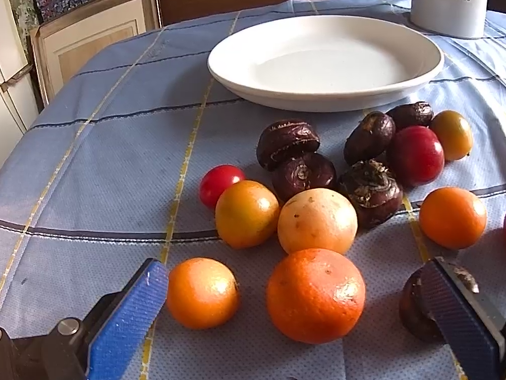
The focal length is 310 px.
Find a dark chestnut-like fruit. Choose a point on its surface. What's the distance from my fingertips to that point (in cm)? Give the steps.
Where the fingertips would meet: pixel (293, 256), depth ≈ 13.1 cm
Dark chestnut-like fruit: pixel (285, 140), depth ≈ 20.3 cm
Ahead = object depth - fingertip depth = 20.3 - 13.1 = 7.2 cm
Right of the fingertips ≈ -0.5 cm
Down from the fingertips ≈ -5.8 cm
Distance = √(ahead² + right² + down²) = √(7.2² + (-0.5)² + (-5.8)²) = 9.3 cm
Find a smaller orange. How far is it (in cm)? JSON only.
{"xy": [201, 295], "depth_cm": 12.8}
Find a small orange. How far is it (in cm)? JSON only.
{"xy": [316, 290], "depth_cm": 11.9}
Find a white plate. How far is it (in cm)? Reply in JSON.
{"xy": [304, 62], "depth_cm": 35.5}
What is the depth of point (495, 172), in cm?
20.7
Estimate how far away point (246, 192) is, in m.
0.166
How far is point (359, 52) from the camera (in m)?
0.366
